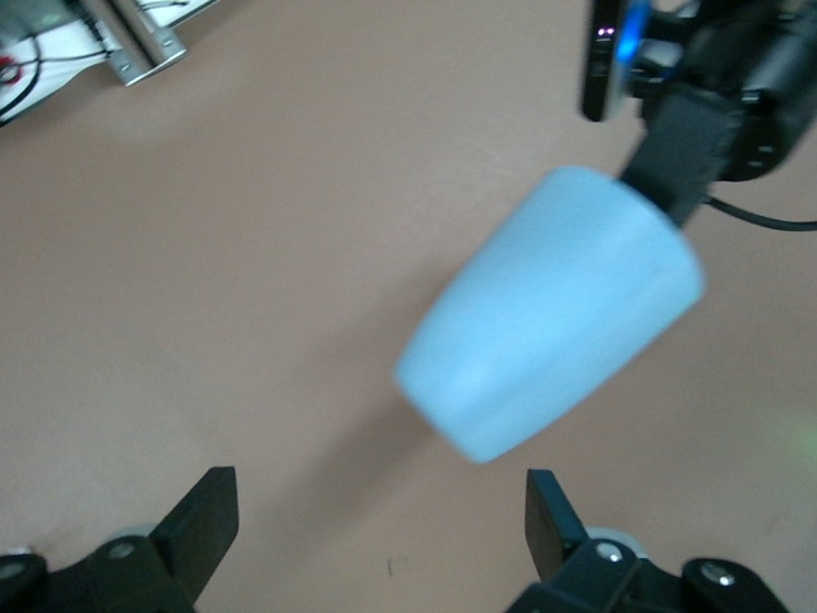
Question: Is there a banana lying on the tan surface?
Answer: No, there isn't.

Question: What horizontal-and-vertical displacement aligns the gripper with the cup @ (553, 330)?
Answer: 3.0 inches to the right, then 1.9 inches up

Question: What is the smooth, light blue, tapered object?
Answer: It looks like a light blue cup.

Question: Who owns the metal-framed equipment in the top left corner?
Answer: I can't tell from the photo.

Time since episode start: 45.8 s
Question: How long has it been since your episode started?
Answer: 45.8 s

